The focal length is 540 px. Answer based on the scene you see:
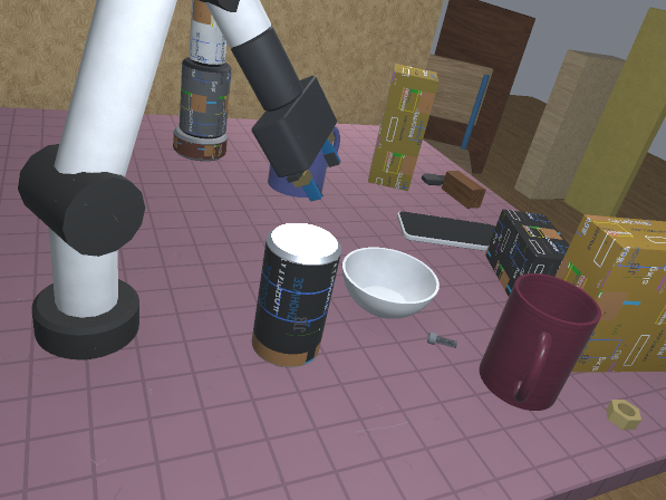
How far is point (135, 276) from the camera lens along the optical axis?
58.3 centimetres

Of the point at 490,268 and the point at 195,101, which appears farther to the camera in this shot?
the point at 195,101

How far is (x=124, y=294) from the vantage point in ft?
1.640

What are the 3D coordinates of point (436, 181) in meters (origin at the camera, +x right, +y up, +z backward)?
(0.183, 0.121, -0.960)

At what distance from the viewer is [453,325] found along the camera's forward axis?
0.615m

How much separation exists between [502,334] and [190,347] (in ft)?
0.960

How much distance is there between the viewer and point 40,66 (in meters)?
0.896

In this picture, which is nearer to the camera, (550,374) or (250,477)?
(250,477)

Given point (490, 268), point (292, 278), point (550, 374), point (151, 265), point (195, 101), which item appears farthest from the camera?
point (195, 101)

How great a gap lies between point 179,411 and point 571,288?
0.377 meters

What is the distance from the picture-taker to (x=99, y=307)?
1.531ft

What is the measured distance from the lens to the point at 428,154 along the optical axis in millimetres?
1106

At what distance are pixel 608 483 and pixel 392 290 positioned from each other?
0.936 ft

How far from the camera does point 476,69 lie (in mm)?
2484

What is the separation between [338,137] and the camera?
0.866m

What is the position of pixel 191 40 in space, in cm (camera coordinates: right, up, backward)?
(-20.8, 30.6, -79.7)

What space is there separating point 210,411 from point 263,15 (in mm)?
395
